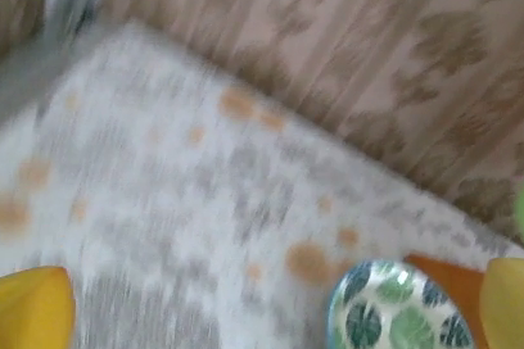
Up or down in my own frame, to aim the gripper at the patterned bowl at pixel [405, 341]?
Move the gripper down.
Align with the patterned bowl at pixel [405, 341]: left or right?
I'm going with right.
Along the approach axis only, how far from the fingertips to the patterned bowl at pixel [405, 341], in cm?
20.4 centimeters or so.
